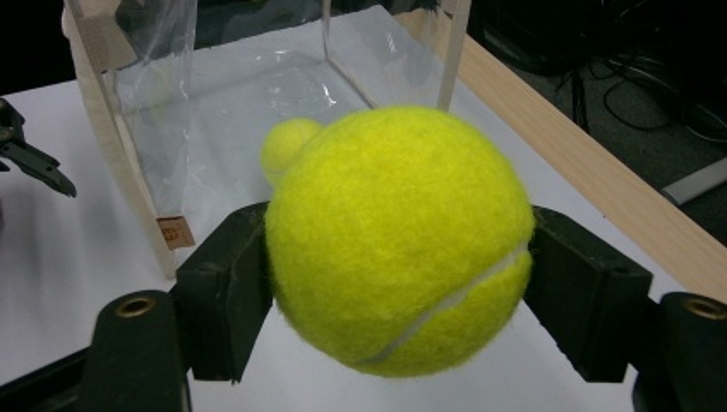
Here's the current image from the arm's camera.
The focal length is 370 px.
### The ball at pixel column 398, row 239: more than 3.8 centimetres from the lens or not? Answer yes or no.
yes

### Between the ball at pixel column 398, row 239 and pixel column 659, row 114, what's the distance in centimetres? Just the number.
178.8

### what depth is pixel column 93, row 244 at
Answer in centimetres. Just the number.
29.8

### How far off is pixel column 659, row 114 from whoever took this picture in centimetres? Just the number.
141.3

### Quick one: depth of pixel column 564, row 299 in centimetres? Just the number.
7.9

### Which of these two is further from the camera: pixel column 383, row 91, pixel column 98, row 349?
pixel column 383, row 91

